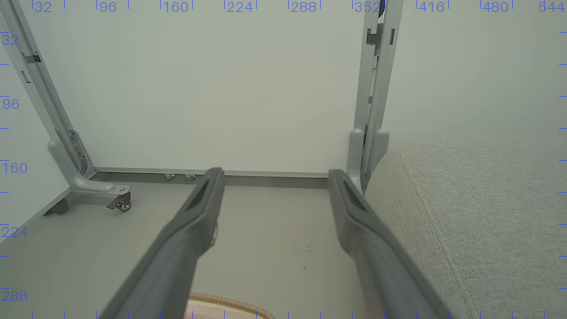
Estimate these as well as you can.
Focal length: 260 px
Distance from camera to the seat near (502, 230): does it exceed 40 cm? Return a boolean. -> false
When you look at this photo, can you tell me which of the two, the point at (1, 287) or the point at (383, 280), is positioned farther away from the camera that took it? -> point at (1, 287)
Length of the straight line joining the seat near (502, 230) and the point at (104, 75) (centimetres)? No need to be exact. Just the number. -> 96
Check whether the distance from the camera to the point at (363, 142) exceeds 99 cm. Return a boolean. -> false
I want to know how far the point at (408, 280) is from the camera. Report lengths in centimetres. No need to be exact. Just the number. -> 7
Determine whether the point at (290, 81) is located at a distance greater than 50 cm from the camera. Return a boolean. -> true
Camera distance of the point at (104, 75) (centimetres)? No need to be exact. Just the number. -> 75
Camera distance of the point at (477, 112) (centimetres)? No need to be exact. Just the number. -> 71
